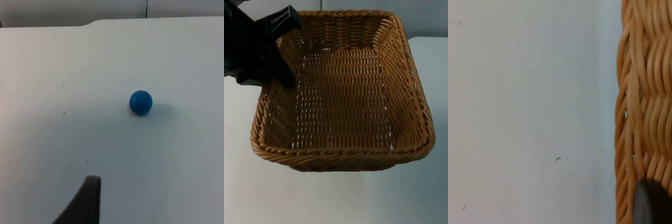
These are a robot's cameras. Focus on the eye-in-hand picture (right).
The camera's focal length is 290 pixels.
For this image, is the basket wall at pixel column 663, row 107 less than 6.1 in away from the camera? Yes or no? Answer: Yes
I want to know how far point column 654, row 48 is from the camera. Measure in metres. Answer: 0.113 m
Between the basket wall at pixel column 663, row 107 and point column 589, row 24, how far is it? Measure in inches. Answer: 8.9 in
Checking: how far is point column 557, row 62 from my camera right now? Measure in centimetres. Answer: 28.9 cm
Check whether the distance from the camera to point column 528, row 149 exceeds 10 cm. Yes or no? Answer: Yes
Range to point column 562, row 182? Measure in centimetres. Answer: 29.6 cm
